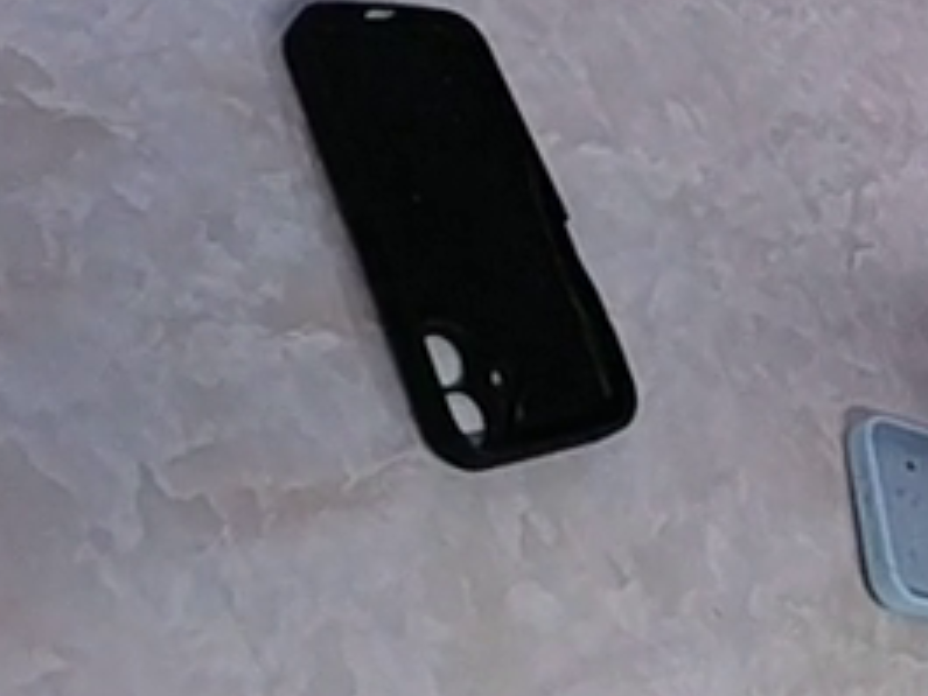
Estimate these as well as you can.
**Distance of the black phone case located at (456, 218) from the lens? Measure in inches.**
15 inches

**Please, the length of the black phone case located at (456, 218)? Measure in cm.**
15 centimetres

